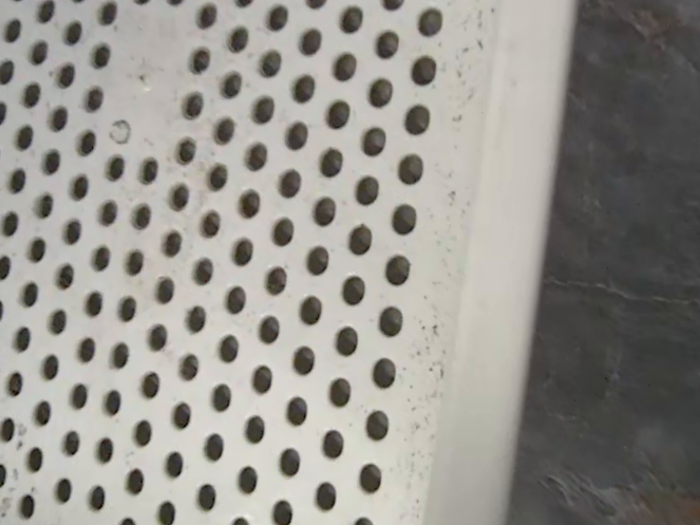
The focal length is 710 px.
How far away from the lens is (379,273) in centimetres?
16.9

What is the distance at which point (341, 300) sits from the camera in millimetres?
171

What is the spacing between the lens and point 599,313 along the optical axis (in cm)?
16.2

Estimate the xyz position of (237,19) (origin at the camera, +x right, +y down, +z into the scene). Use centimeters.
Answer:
(-2.8, -5.9, 19.2)

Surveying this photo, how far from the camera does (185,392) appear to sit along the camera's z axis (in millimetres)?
184

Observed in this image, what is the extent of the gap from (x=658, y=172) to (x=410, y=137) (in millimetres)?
59

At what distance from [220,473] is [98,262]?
66 millimetres

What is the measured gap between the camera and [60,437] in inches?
7.76

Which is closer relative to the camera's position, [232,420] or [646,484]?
[646,484]

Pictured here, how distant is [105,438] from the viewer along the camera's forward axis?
193 millimetres

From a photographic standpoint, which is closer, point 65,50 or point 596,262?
point 596,262

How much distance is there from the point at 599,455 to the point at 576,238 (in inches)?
1.88

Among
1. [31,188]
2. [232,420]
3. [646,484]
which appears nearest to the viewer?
[646,484]

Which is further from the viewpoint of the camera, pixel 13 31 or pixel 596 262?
pixel 13 31

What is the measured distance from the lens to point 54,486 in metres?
0.20

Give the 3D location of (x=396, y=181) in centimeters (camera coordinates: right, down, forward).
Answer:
(1.2, -1.8, 17.2)

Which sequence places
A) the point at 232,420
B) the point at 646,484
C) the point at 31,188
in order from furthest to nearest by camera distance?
the point at 31,188, the point at 232,420, the point at 646,484

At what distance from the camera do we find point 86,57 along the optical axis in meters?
0.21

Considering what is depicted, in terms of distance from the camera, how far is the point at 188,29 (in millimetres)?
198

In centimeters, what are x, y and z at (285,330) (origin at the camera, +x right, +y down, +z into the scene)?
(-1.5, 1.6, 17.6)

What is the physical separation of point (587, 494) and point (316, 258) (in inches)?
3.28

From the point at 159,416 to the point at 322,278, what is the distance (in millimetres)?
55

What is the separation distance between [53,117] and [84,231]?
0.03 metres
